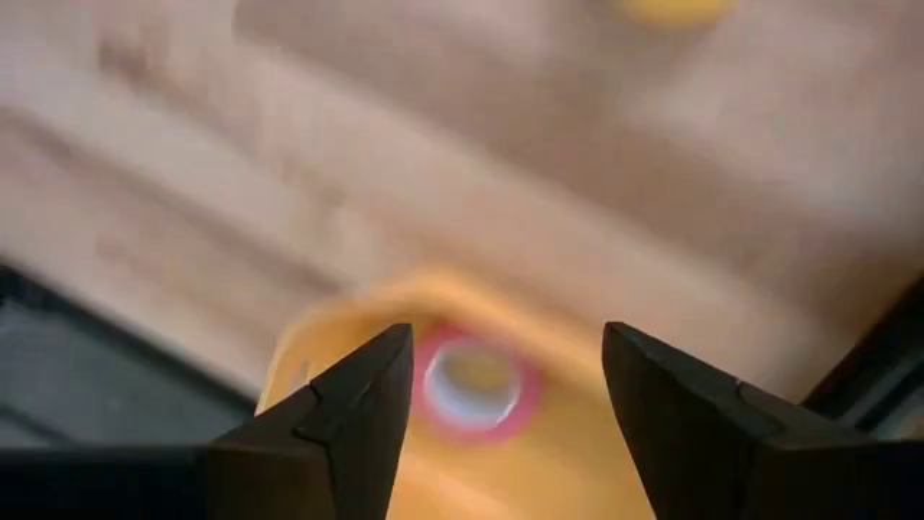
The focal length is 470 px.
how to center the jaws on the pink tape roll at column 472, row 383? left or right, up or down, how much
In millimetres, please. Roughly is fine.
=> Just 10 millimetres to the left and 85 millimetres down.
